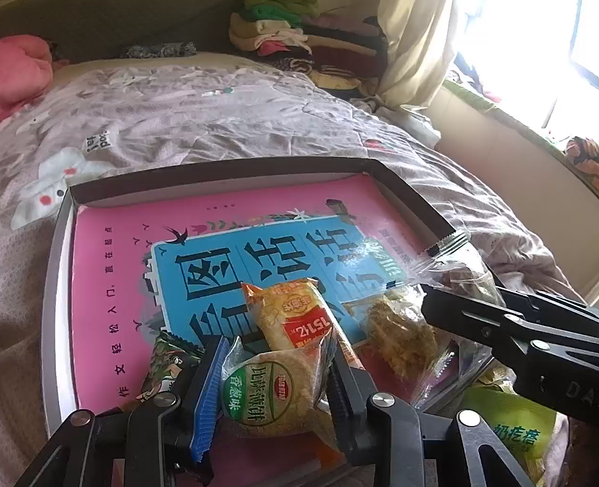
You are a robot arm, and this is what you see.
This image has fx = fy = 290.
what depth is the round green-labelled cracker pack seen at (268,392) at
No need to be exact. around 93 mm
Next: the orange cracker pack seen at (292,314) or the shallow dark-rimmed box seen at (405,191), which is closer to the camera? the orange cracker pack
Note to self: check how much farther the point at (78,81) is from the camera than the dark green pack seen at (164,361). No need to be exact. around 433 mm
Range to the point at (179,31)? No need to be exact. around 1322 mm
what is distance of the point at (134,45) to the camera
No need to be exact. around 1206 mm
